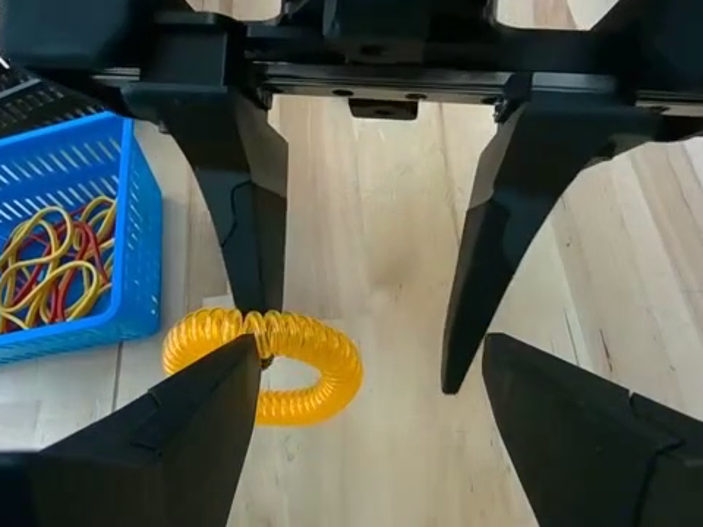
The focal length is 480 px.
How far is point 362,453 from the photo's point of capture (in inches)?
7.95

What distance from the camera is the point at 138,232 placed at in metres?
0.222

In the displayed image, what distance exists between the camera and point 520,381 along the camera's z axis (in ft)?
0.298

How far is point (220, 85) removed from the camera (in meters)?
0.108

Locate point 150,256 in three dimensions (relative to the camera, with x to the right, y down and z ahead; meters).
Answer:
(-0.102, -0.003, 0.236)

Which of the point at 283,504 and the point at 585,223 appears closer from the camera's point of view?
the point at 283,504

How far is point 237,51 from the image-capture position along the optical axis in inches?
4.62

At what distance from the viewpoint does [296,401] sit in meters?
0.133

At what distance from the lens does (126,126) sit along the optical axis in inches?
8.72

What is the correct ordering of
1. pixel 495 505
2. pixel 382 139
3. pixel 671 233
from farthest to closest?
1. pixel 382 139
2. pixel 671 233
3. pixel 495 505

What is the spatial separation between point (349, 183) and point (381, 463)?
0.141m

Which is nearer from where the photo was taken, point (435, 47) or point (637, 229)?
point (435, 47)

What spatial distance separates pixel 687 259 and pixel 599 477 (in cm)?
18.5

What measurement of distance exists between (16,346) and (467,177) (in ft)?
0.739

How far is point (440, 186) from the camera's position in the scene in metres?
0.248

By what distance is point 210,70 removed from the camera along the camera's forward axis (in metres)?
0.109

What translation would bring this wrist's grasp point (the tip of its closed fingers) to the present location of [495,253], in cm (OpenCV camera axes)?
(3.0, -2.2, 0.7)

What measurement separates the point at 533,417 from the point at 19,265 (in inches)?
10.77

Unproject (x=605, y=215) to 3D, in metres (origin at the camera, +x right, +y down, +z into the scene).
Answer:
(0.119, -0.022, 0.228)

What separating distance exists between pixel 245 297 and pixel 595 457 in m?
0.088

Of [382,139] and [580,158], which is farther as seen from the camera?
[382,139]

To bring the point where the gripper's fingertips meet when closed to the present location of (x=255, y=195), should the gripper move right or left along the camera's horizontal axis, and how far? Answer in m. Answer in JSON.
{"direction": "left", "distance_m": 0.030}

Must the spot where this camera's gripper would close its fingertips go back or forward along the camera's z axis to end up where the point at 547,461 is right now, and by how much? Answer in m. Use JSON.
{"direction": "back", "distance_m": 0.027}

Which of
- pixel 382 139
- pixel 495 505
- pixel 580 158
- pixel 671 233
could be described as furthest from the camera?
pixel 382 139

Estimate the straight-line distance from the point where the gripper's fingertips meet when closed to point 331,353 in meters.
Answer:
0.014

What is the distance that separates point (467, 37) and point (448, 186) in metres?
0.137

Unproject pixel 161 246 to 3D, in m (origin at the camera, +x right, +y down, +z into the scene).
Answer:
(-0.106, -0.009, 0.260)
